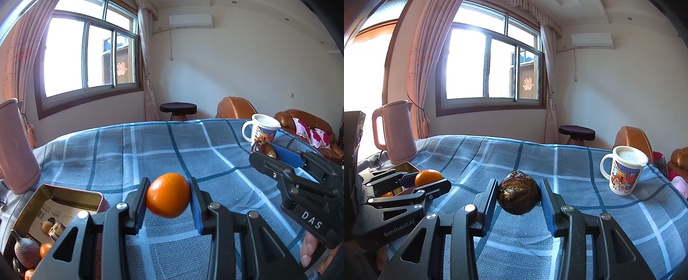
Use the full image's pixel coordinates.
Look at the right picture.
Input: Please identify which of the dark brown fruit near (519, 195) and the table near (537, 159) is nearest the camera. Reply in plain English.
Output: Closer: the dark brown fruit
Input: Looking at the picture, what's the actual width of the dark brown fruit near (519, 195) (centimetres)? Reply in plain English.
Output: 3.7 centimeters
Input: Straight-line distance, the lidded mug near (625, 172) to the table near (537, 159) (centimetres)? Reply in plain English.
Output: About 22.9 centimeters apart.
